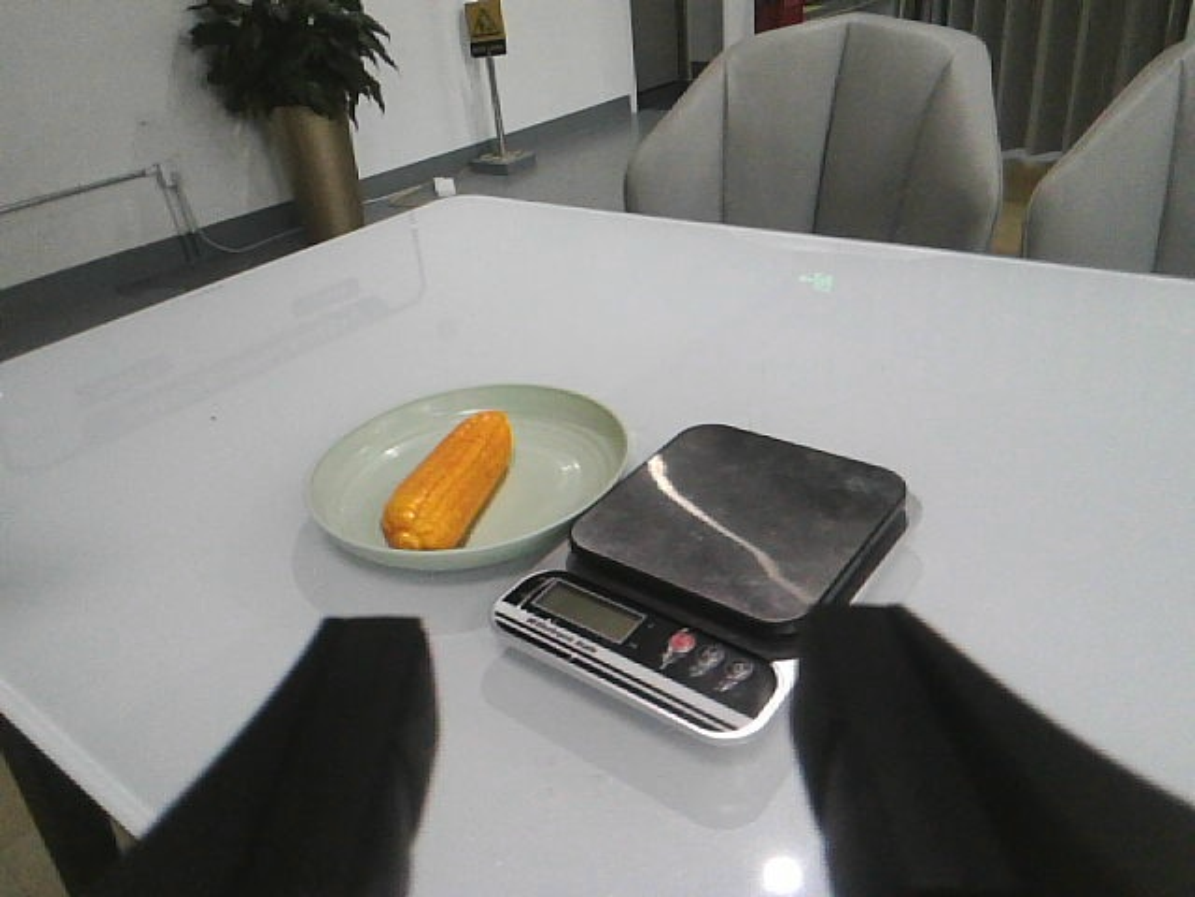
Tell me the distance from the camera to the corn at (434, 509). approximately 49.9cm
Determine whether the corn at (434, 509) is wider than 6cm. no
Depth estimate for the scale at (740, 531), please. approximately 45.6cm
